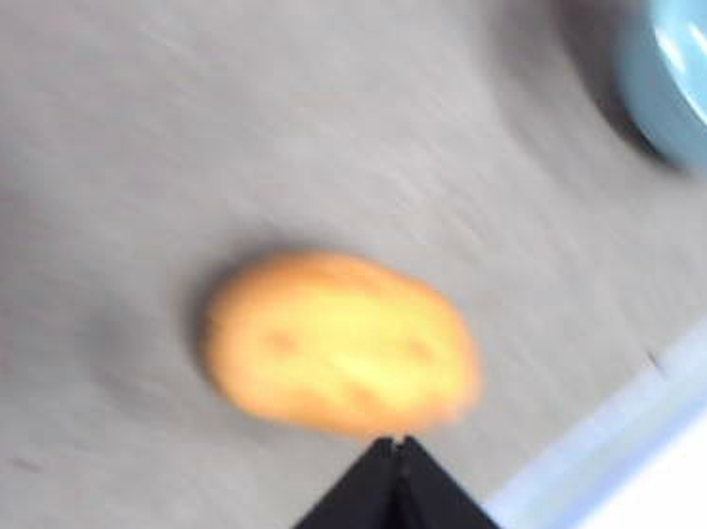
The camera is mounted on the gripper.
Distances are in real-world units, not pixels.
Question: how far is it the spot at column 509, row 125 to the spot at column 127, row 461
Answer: 22.6 cm.

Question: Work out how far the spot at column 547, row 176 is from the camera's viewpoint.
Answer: 40.3 cm.

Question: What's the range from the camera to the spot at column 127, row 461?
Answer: 29.4 cm.

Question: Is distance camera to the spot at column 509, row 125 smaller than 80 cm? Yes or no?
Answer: Yes.

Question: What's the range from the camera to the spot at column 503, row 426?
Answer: 35.5 cm.

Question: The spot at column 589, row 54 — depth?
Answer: 43.8 cm.

